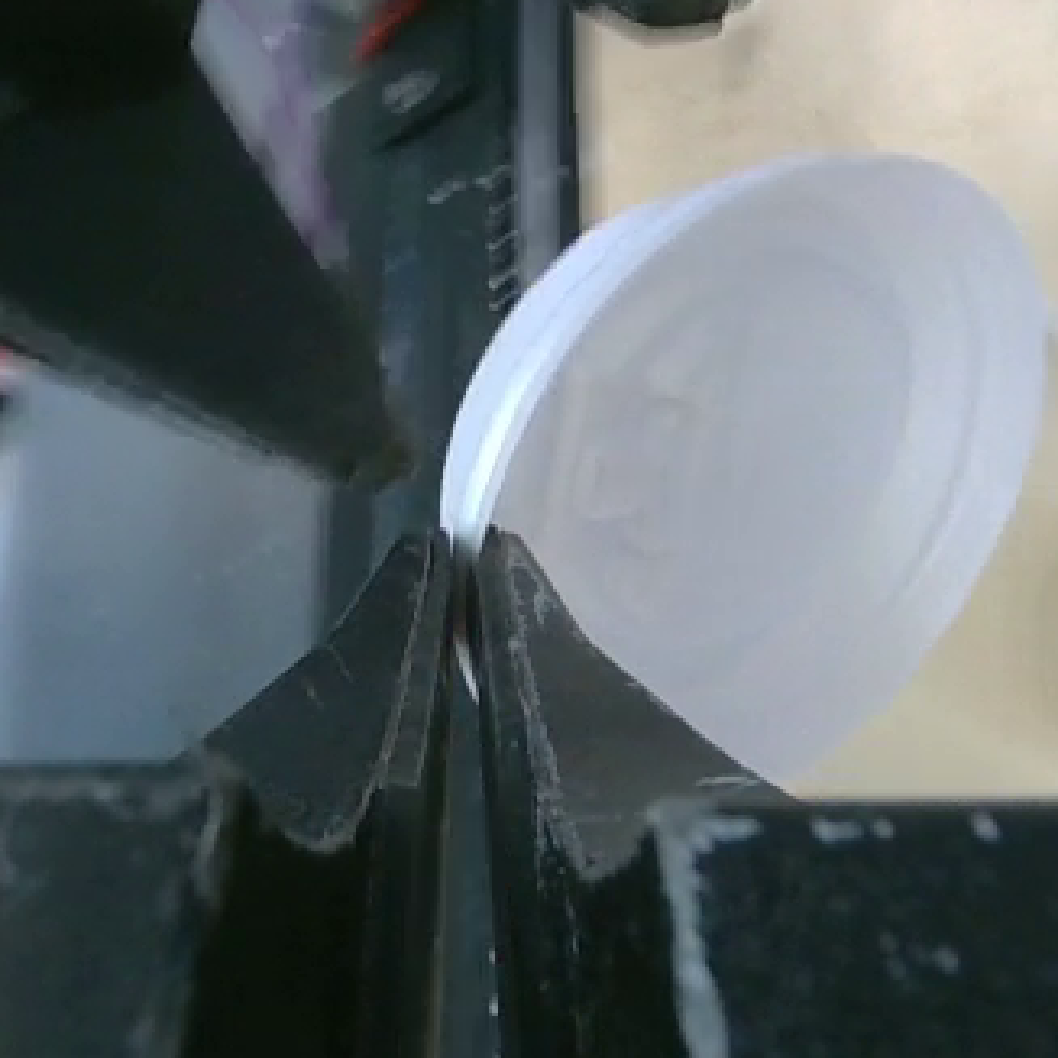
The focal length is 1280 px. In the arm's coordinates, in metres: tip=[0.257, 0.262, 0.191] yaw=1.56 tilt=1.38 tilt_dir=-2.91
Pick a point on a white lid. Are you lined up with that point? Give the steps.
White lid: pixel (752, 425)
Going straight down, the gripper lands at: (629, 591)
Offset right in the picture ~ 0.016 m
Offset up in the picture ~ 0.020 m
Picture right, in the arm's axes = (cos(yaw), sin(yaw)) = (cos(1.56), sin(1.56)) = (0.011, 1.000)
Picture up, in the arm's axes = (-sin(yaw), cos(yaw)) = (-1.000, 0.011)
Move = offset right * picture right + offset up * picture up = 0.016 * (0.011, 1.000) + 0.020 * (-1.000, 0.011) = (-0.020, 0.016) m
Target = tip + move = (0.257, 0.262) + (-0.020, 0.016) = (0.237, 0.278) m
Length of the move = sqrt((-0.020)**2 + 0.016**2) = 0.026 m
Lined up (within 0.02 m)? 0.026 >= 0.02, so no
